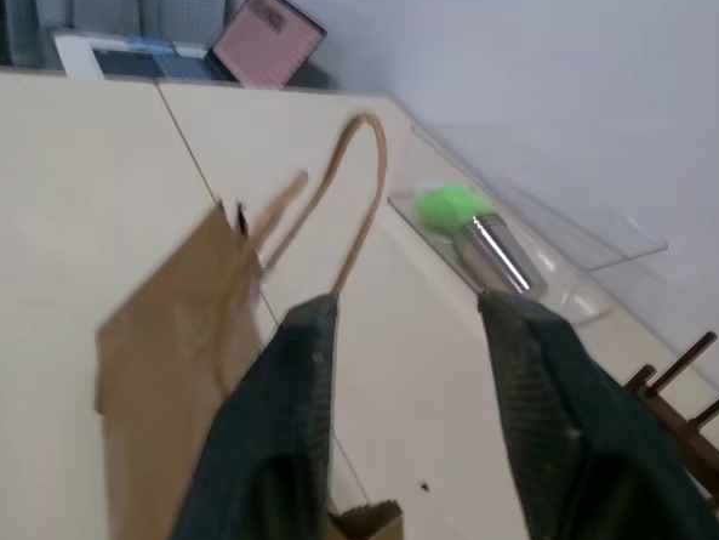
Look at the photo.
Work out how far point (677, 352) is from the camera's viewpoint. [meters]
0.515m from the camera.

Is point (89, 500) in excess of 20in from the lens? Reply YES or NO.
NO

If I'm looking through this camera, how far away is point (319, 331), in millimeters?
Approximately 78mm.

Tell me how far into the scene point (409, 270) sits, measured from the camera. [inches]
It's roughly 19.5in from the lens.

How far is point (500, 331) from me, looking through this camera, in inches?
I'd estimate 3.4in.

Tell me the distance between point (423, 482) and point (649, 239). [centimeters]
Best guess: 40.2cm.

